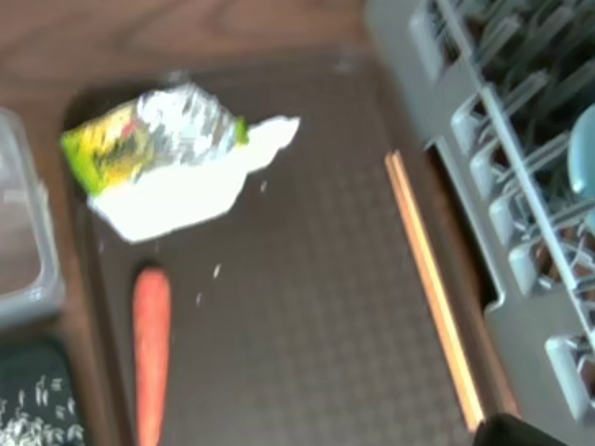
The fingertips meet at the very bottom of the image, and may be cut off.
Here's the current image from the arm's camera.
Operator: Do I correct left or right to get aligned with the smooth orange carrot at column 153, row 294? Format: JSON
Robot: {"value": "left"}
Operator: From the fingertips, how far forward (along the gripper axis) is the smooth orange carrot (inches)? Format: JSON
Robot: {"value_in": 10.9}
